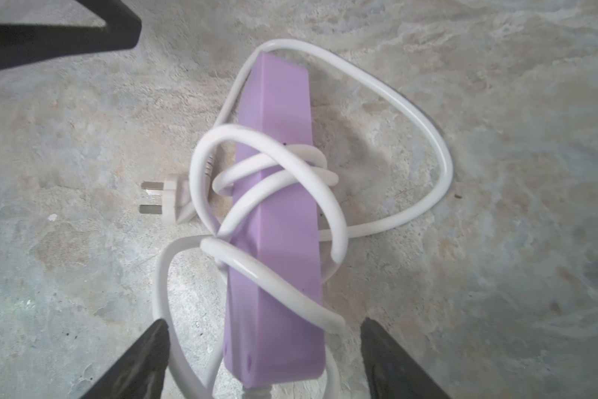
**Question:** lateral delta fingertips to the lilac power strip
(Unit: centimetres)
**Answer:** Right: 0.3 cm.

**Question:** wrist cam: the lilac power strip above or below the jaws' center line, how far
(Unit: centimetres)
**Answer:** Down: 1.5 cm.

